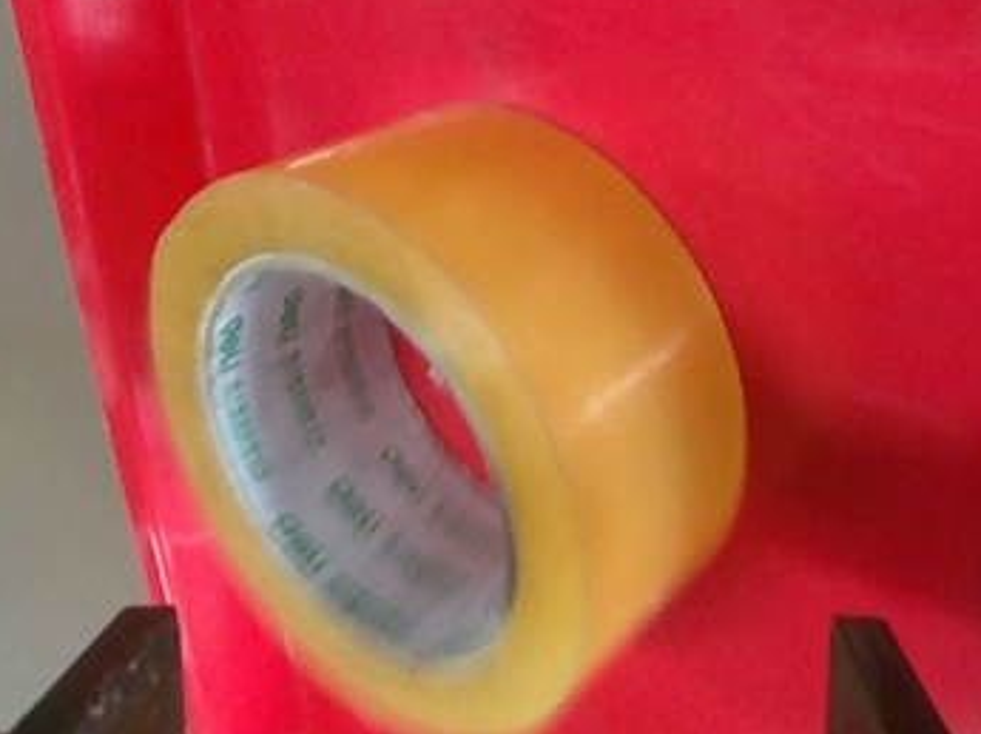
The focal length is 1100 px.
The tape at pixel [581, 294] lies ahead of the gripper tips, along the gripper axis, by 22 millimetres.
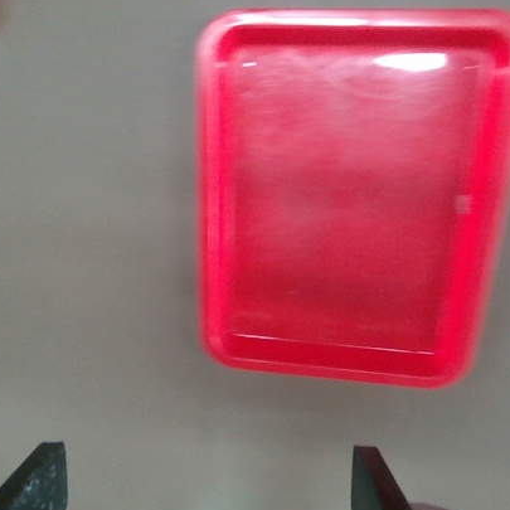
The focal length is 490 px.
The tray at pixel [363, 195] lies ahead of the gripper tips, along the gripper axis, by 307 millimetres.
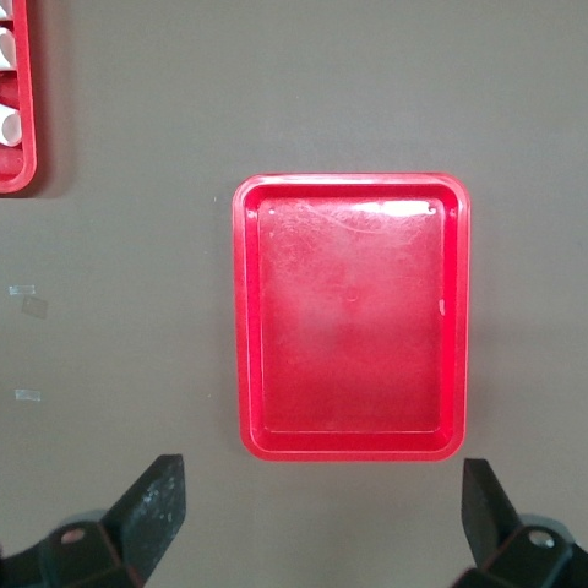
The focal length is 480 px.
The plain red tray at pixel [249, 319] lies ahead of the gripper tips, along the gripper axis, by 391 millimetres.
